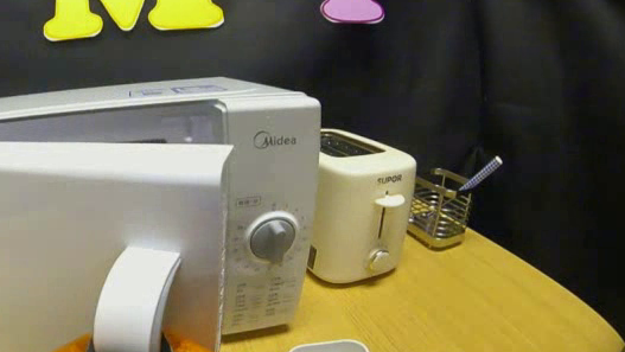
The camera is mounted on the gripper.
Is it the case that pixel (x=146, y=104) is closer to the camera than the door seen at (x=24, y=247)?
nope

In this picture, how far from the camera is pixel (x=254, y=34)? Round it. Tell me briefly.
Pixel (x=254, y=34) sits 27 inches from the camera.

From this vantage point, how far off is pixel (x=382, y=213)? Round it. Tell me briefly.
The camera is separated from pixel (x=382, y=213) by 15 inches.

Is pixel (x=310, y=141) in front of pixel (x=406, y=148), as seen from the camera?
yep

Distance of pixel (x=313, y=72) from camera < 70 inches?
yep

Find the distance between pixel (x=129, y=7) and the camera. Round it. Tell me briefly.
Measured from the camera, pixel (x=129, y=7) is 22 inches away.

